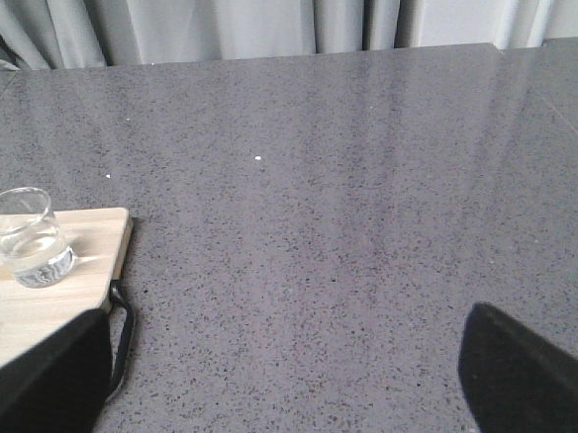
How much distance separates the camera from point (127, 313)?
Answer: 0.353m
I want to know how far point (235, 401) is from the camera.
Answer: 0.312m
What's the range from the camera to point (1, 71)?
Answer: 0.679m
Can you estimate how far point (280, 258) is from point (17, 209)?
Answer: 0.198m
